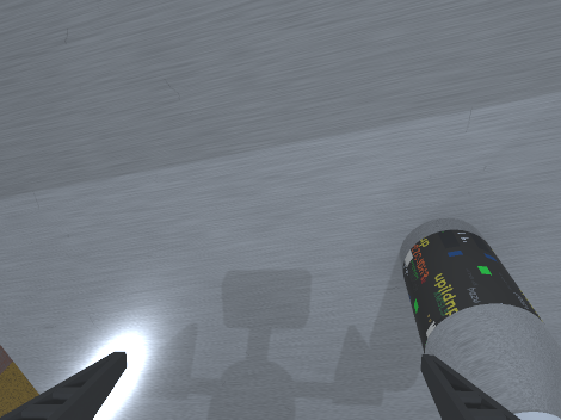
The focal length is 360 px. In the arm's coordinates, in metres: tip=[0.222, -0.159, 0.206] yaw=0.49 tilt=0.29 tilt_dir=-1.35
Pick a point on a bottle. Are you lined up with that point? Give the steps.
Bottle: at (482, 321)
Going straight down, the gripper lands at: (301, 213)
Offset right in the picture ≈ 0.084 m
Offset up in the picture ≈ 0.000 m
Picture right, in the arm's axes = (cos(yaw), sin(yaw)) = (cos(0.49), sin(0.49)) = (0.882, 0.471)
Picture up, in the arm's axes = (-sin(yaw), cos(yaw)) = (-0.471, 0.882)
Move = offset right * picture right + offset up * picture up = 0.084 * (0.882, 0.471) + 0.000 * (-0.471, 0.882) = (0.074, 0.040) m
New position = tip + move = (0.222, -0.159) + (0.074, 0.040) = (0.296, -0.119) m
Distance to move = sqrt(0.074^2 + 0.040^2) = 0.084 m
Lined up (within 0.02 m)? 0.084 >= 0.02, so no
